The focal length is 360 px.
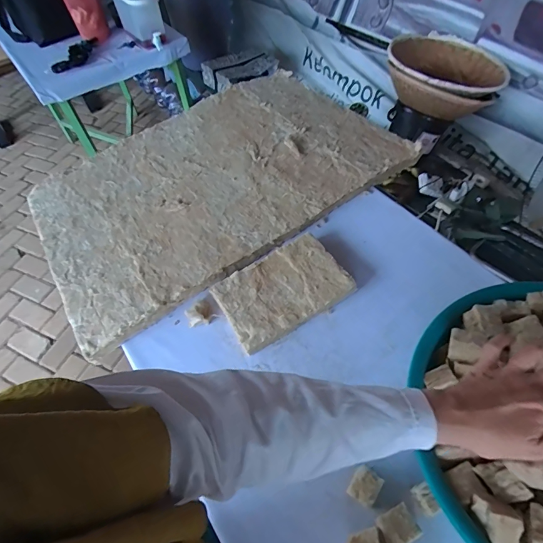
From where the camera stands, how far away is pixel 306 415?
0.308m

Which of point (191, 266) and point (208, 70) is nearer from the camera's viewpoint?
point (191, 266)

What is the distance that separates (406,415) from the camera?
310 millimetres

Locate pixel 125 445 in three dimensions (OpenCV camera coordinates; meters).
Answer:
(-0.093, 0.111, 0.230)

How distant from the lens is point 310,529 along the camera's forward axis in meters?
0.459

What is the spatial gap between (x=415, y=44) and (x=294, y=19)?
106.8 cm

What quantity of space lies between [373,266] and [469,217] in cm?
74.6

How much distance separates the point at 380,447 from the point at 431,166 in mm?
1659

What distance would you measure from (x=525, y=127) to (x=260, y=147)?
3.807ft

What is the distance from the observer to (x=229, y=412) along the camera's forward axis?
0.297m

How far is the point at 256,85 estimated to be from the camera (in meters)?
1.063

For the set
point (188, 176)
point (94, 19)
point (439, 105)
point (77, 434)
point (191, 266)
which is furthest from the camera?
point (94, 19)

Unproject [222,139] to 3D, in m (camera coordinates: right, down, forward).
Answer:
(-0.123, -0.329, 0.905)

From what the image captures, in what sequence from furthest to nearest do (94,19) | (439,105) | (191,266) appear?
1. (94,19)
2. (439,105)
3. (191,266)

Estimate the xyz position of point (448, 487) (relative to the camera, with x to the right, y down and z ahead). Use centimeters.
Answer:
(18.8, 22.9, 38.5)

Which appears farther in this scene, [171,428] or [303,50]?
[303,50]

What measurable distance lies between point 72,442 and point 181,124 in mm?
900

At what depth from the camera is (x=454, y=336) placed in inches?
17.28

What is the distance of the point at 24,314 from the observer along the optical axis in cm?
154.8

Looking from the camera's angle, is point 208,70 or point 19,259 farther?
point 208,70

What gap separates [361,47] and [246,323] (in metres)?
1.830

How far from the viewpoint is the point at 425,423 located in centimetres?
30.8

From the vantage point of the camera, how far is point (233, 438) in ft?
0.961
